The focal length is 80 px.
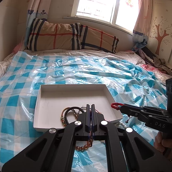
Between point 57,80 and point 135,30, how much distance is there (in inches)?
55.99

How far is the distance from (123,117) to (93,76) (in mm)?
296

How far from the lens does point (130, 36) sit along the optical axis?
3.641 ft

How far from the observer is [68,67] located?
572 mm

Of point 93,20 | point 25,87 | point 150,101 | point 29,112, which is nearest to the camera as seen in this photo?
point 29,112

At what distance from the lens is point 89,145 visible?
0.612 ft

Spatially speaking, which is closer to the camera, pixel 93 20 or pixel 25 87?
pixel 25 87

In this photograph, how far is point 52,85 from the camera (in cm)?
31.4

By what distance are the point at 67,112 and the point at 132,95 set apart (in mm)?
314

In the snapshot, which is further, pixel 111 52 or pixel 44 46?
pixel 111 52

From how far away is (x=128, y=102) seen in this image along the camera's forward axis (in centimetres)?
33.0

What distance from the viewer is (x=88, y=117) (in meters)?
0.089

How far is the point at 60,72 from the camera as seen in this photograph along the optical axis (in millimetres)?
471

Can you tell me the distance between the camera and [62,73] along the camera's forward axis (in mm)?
466

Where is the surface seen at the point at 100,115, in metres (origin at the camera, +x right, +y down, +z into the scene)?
(0.017, 0.035, 0.094)

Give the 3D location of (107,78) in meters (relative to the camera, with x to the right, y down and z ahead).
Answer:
(0.128, -0.047, 0.482)

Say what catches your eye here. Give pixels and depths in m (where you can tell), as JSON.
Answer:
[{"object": "plaid pillow", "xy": [68, 37], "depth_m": 0.762}, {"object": "shallow cardboard tray", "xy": [37, 104], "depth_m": 0.233}, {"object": "black leather band", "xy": [69, 112]}]

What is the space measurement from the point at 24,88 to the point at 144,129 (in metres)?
0.543
